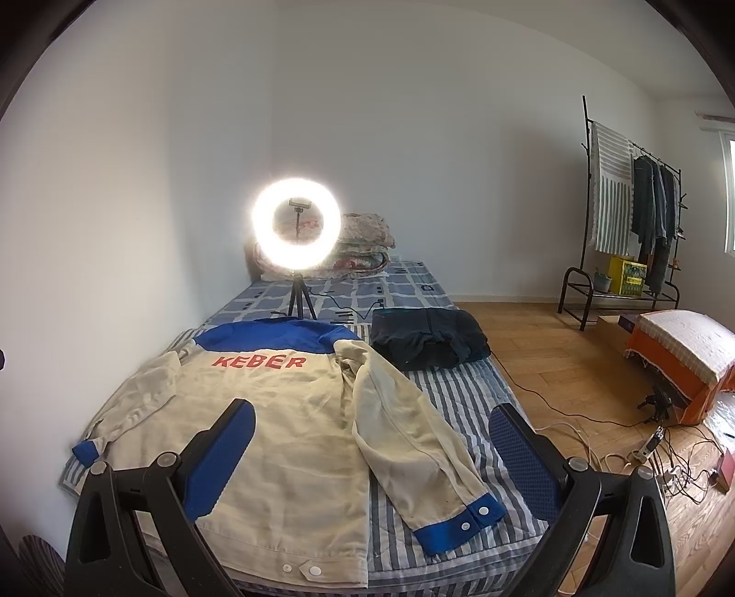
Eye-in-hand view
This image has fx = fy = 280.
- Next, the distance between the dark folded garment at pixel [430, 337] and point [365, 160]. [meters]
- About 1.499 meters apart.
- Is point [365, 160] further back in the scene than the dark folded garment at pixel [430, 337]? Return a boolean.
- true
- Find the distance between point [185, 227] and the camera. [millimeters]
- Depth: 878 millimeters.
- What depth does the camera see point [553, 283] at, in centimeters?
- 199.8 centimeters.
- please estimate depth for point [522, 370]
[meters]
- Looks like 1.210 meters.
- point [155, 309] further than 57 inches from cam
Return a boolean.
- false
